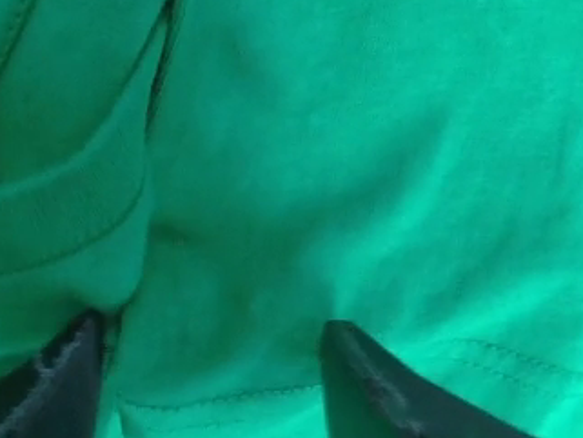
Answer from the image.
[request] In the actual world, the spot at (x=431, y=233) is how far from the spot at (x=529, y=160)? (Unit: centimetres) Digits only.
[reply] 2.9
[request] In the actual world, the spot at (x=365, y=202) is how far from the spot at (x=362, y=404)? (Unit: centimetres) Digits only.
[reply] 5.7
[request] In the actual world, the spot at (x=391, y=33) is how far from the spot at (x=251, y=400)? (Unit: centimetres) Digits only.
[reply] 8.2
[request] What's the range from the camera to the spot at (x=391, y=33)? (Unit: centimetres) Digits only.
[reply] 14.0
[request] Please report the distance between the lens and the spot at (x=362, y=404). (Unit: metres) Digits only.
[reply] 0.103
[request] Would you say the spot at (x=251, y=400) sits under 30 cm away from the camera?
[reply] Yes.
